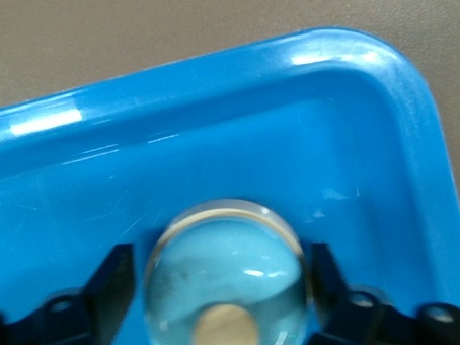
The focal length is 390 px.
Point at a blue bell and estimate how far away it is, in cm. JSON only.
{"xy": [224, 279], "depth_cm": 12.4}
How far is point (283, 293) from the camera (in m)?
0.13
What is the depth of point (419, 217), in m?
0.13
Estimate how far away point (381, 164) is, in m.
0.14
